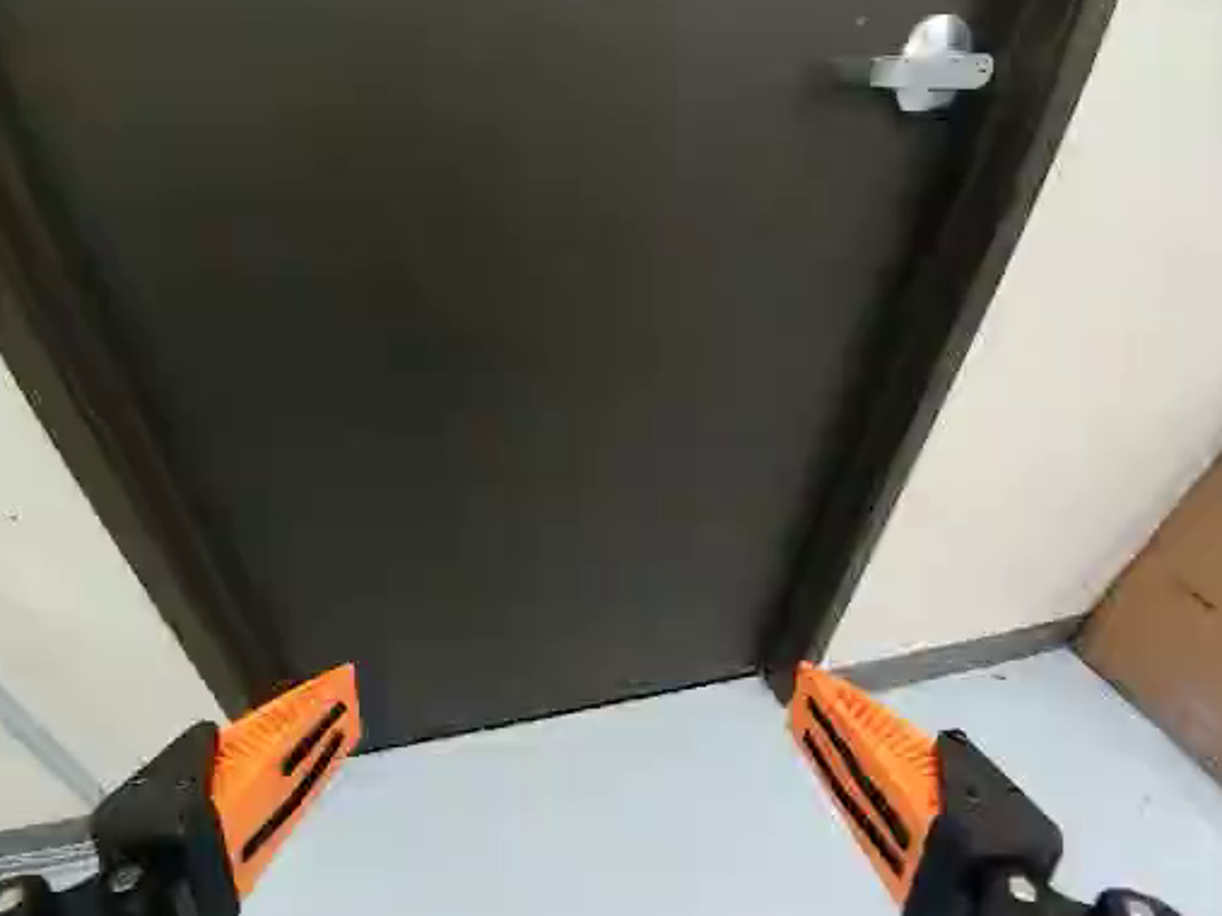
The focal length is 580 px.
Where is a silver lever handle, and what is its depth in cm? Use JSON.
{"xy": [933, 63], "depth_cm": 50.4}
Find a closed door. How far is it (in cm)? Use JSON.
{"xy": [473, 336], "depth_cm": 65.0}
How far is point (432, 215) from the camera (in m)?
0.566
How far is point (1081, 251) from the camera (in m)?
0.667
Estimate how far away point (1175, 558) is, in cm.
105.6
